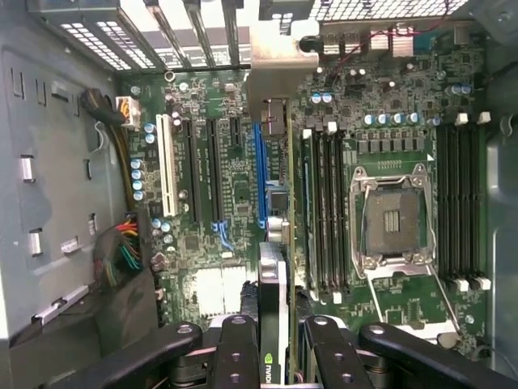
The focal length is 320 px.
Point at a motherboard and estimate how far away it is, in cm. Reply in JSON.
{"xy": [387, 157], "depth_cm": 28.6}
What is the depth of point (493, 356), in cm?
29.6
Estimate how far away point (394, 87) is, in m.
0.28
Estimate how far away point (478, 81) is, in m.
0.28
